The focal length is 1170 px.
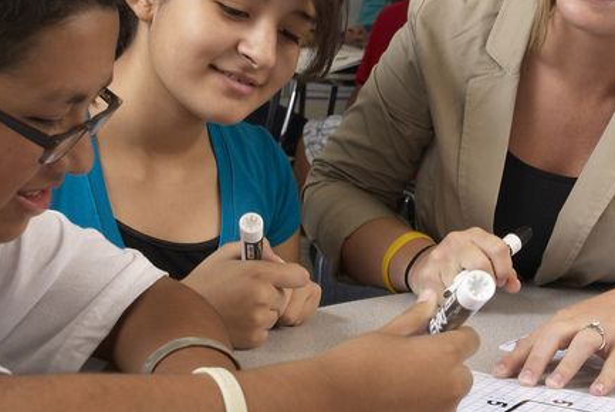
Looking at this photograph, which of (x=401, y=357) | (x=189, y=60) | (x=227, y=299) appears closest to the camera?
(x=401, y=357)

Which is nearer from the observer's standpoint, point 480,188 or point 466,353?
point 466,353

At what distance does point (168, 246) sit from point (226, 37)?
0.27 meters

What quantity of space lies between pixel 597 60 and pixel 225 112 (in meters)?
0.56

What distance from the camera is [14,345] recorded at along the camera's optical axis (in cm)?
104

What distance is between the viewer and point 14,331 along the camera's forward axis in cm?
104

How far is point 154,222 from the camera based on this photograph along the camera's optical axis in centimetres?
145

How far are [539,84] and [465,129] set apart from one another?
146mm

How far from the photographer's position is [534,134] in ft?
5.36

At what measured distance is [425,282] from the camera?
51.6 inches

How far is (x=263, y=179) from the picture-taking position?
160 centimetres

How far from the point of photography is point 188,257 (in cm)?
146

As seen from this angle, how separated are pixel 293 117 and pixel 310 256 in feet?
5.49

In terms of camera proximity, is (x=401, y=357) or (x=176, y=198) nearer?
(x=401, y=357)

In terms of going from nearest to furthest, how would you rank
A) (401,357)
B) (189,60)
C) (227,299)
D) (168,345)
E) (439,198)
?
(401,357) < (168,345) < (227,299) < (189,60) < (439,198)

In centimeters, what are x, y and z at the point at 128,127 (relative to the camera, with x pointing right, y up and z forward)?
(-22, 10, 145)

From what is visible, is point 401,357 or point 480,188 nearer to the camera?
point 401,357

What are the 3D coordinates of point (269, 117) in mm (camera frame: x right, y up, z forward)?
(-123, 288, 3793)

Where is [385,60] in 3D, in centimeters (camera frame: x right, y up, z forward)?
(11, 21, 170)

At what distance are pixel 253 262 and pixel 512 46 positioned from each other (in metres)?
0.58

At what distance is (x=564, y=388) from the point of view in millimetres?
1088

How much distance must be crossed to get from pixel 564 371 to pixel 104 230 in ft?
1.89

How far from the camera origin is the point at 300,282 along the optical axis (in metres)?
1.19
